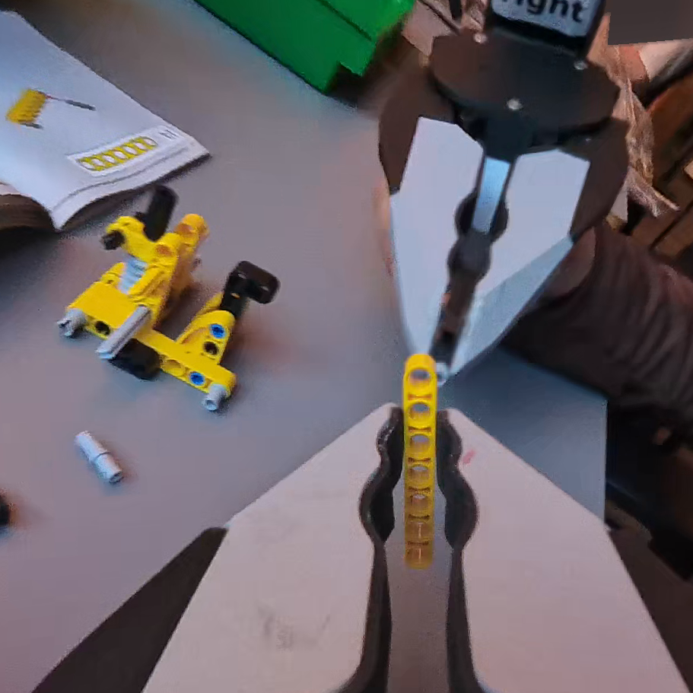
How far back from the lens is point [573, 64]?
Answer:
258 mm
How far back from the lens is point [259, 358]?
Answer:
249 mm
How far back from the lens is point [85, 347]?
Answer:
212 mm
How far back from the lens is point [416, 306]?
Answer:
190 mm
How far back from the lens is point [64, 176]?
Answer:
262 mm
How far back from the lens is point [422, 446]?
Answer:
135 mm
